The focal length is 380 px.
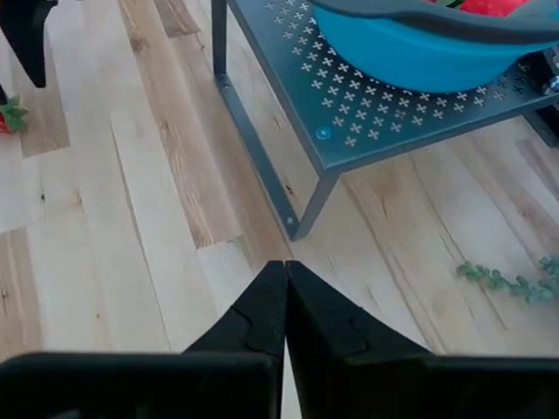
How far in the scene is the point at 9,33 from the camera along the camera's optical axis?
32.7 centimetres

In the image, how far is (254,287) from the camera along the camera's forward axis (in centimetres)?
8.5

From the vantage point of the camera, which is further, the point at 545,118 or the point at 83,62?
the point at 545,118

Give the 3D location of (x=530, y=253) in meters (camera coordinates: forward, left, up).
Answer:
(0.373, -0.234, -0.041)

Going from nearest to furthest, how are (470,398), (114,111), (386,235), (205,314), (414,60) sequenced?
(470,398)
(414,60)
(205,314)
(386,235)
(114,111)

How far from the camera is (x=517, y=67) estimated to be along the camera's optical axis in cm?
27.7

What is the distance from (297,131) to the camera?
244mm

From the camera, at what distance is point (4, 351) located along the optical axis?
28.0 centimetres

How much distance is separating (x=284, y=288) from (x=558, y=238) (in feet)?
1.308

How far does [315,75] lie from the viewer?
25.5 centimetres

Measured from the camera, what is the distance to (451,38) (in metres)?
0.186

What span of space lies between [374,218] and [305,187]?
0.235ft

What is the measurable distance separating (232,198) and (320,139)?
0.489 feet

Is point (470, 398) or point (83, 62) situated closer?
point (470, 398)

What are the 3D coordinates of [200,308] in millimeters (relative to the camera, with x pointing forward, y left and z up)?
(314, 66, -83)

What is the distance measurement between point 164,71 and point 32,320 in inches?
11.18

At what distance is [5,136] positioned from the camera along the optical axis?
0.360 metres

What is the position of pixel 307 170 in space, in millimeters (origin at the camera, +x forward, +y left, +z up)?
(383, -27, 39)

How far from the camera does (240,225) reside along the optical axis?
1.150 ft

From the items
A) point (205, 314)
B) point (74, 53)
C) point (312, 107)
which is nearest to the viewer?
point (312, 107)

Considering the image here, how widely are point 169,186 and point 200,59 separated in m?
0.169

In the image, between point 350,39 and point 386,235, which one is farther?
point 386,235

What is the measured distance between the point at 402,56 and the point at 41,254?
0.318 m
